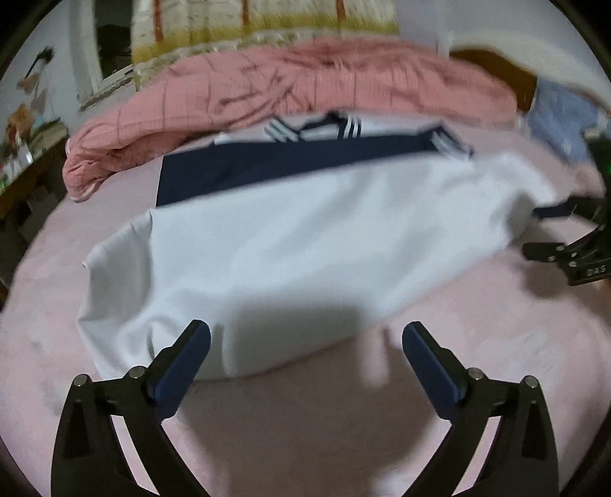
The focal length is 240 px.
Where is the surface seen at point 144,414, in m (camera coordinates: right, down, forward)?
(-0.044, 0.044, 0.042)

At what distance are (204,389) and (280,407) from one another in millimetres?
51

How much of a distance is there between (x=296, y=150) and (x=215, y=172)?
11.4cm

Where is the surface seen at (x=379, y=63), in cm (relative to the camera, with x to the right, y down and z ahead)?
(23.8, -60.9, 52.9)

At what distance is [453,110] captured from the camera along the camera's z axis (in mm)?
504

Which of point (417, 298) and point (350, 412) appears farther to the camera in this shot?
point (417, 298)

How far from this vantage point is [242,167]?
0.920 feet

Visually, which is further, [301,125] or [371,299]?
[301,125]

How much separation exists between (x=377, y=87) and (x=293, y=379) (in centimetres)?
67.0

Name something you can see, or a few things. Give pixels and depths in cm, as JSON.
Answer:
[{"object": "bed", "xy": [478, 324], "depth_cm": 13.4}]

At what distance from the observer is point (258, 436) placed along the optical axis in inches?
4.04

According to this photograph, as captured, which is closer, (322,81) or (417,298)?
(417,298)

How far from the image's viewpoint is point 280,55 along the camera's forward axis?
0.556 metres

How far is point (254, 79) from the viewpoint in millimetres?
491

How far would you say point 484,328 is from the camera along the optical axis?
0.432 ft

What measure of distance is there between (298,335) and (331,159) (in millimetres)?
230

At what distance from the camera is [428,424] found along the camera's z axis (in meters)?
0.097

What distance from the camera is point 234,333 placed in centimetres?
14.1
